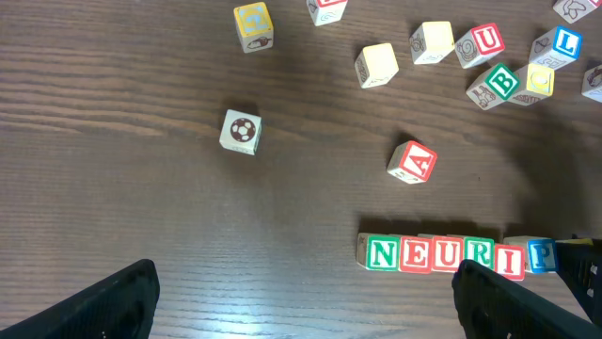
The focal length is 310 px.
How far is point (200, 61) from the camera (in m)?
0.299
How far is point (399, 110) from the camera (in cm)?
31.6
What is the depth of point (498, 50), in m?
0.305
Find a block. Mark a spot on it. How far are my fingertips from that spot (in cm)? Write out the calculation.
Where the fingertips would meet: at (300, 278), depth: about 9.5 cm
Block: at (431, 39), depth: about 29.8 cm
Ahead = object depth - fingertip depth = 29.8 - 9.5 = 20.3 cm
Right of the fingertips: about 12.6 cm
Down from the fingertips: about -16.2 cm
Total distance = sqrt(ahead^2 + right^2 + down^2) = sqrt(20.3^2 + 12.6^2 + (-16.2)^2) = 28.9 cm
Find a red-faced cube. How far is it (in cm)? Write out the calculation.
Position in the image: (412, 161)
Edge pixels: (403, 181), (421, 145)
Span in pixels = sqrt((421 - 403)^2 + (181 - 145)^2) = 40 px
True span: about 3.9 cm
Depth = focal length * true span / span in pixels = 310 * 3.9 / 40 = 30.2 cm
